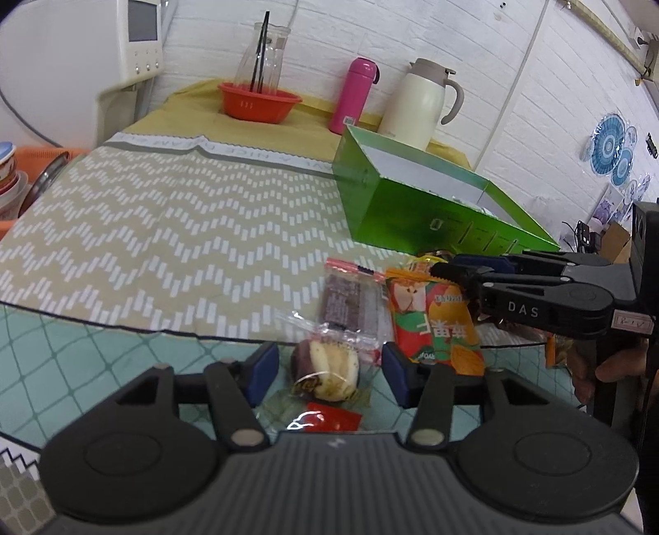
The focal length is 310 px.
> farther from camera: the wrapped pastry at (325,364) or the orange-red packet at (437,324)?
The orange-red packet.
> From where this photo was taken, how far away is the point at (492,332)?
9.9 inches.
> Looking at this photo, what's the depth of the point at (235,434)?
2.3 inches.
> If I'm looking through this camera, how far away is the point at (298,151)?
18.2 inches.
> Depth of the point at (170,102) minus depth of the point at (289,398)?
14.9 inches.
